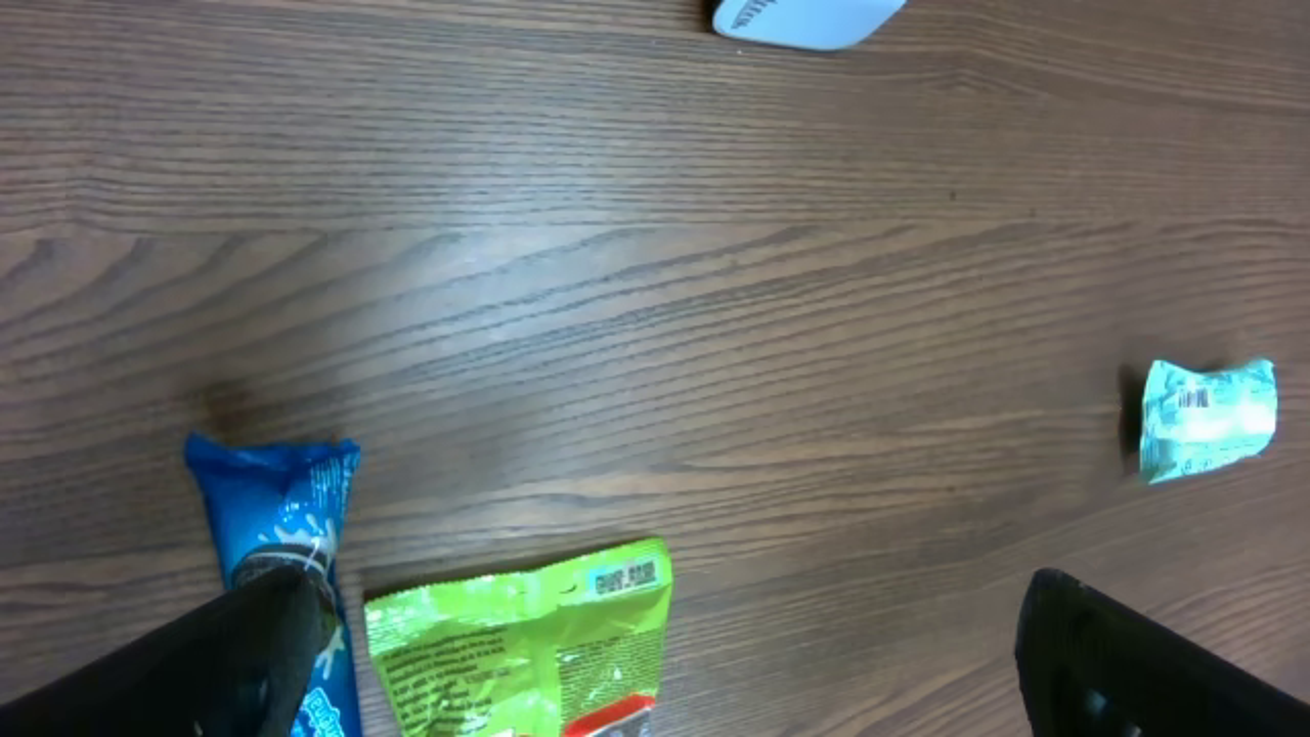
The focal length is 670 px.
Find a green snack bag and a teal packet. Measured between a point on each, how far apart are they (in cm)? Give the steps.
Green snack bag: pixel (520, 645), depth ≈ 30.4 cm
Teal packet: pixel (1210, 416), depth ≈ 45.1 cm
Gap across the image ≈ 45.2 cm
Depth gap = 45.1 − 30.4 = 14.7 cm
Distance = √(gap across the image² + depth gap²) = √(45.2² + 14.7²) = 47.5 cm
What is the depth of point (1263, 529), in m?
0.537
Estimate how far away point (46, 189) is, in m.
0.244
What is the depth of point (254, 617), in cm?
7.8
